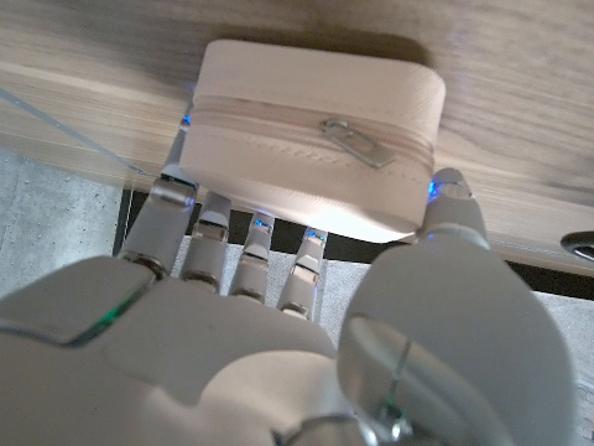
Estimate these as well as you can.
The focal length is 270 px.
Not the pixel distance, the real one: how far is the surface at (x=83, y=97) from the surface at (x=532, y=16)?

That's roughly 21.3 centimeters.

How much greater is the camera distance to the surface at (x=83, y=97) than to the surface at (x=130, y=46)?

My estimate is 5.4 centimeters.

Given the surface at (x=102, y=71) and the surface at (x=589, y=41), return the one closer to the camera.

The surface at (x=589, y=41) is closest.

